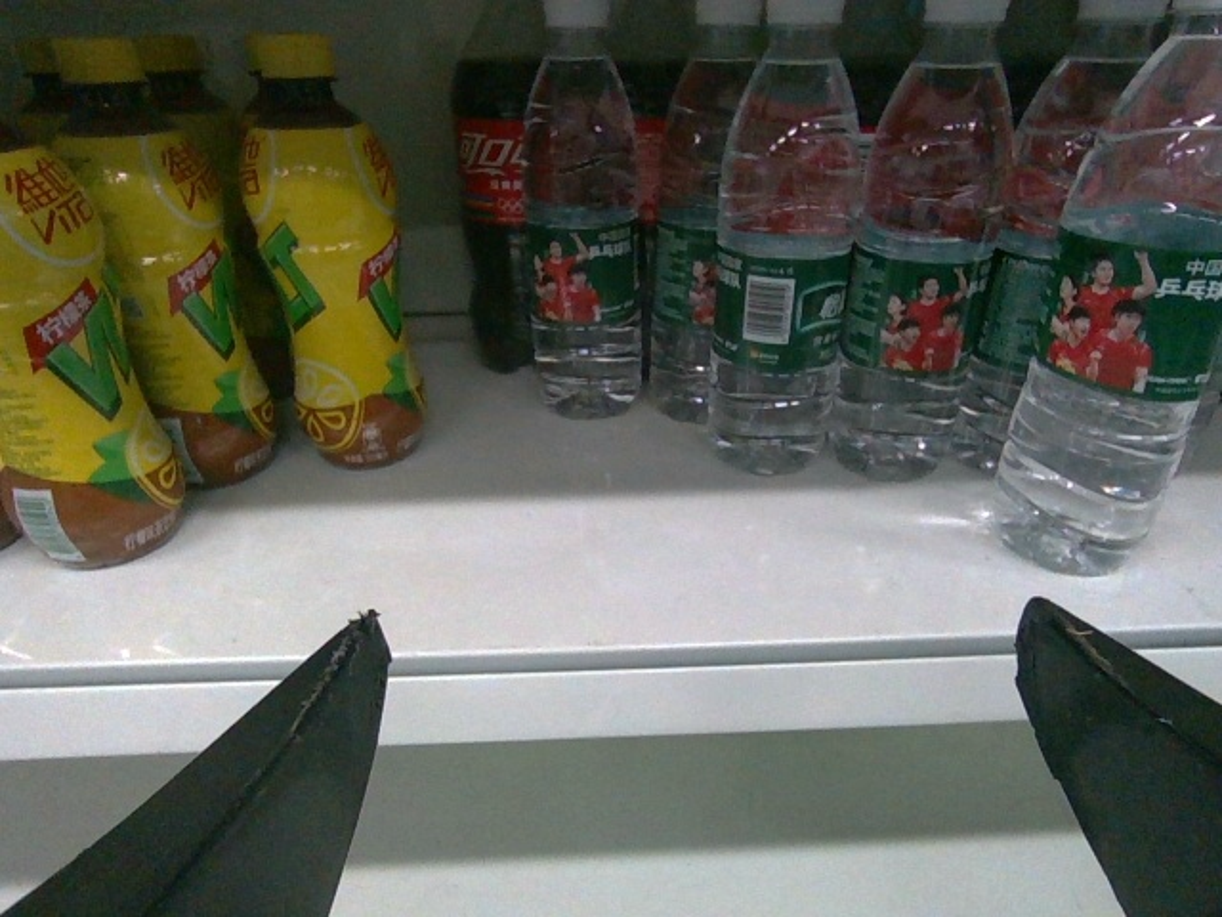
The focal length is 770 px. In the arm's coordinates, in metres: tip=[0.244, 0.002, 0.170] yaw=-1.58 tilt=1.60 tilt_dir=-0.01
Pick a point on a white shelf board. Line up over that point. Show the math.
White shelf board: pixel (575, 577)
Spot straight below the gripper: below the image
Error right in the image ≈ -0.032 m
Error up in the image ≈ 0.193 m
Image right, in the arm's axes = (cos(yaw), sin(yaw)) = (cos(-1.58), sin(-1.58)) = (-0.009, -1.000)
Image up, in the arm's axes = (-sin(yaw), cos(yaw)) = (1.000, -0.009)
Move = error right × image right + error up × image up = -0.032 × (-0.009, -1.000) + 0.193 × (1.000, -0.009) = (0.193, 0.030) m
Goal = tip + move = (0.244, 0.002) + (0.193, 0.030) = (0.437, 0.032) m
Distance to move = √(0.193² + 0.030²) = 0.195 m
Lined up already (within 0.02 m)? 0.195 ≥ 0.02, so no
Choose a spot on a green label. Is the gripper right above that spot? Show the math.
Green label: pixel (778, 304)
Spot straight below the gripper: below the image
Error right in the image ≈ 0.062 m
Error up in the image ≈ 0.271 m
Image right, in the arm's axes = (cos(yaw), sin(yaw)) = (cos(-1.58), sin(-1.58)) = (-0.009, -1.000)
Image up, in the arm's axes = (-sin(yaw), cos(yaw)) = (1.000, -0.009)
Move = error right × image right + error up × image up = 0.062 × (-0.009, -1.000) + 0.271 × (1.000, -0.009) = (0.270, -0.064) m
Goal = tip + move = (0.244, 0.002) + (0.270, -0.064) = (0.514, -0.062) m
Distance to move = √(0.270² + (-0.064)²) = 0.277 m
Lined up (within 0.02 m)? 0.277 ≥ 0.02, so no
